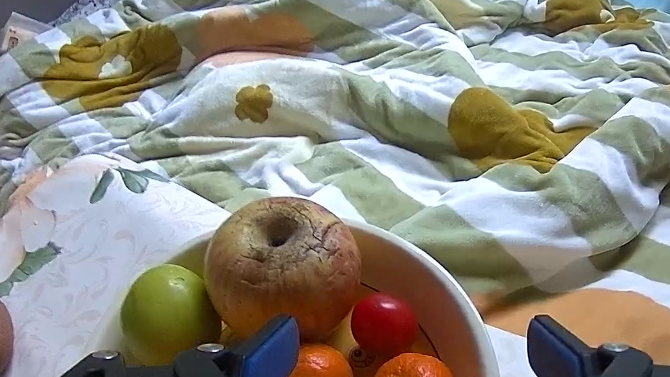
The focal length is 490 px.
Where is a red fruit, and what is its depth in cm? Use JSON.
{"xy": [382, 320], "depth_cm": 20.7}
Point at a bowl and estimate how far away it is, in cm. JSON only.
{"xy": [396, 267], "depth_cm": 23.5}
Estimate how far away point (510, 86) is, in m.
0.71
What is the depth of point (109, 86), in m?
0.81
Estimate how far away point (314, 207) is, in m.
0.22
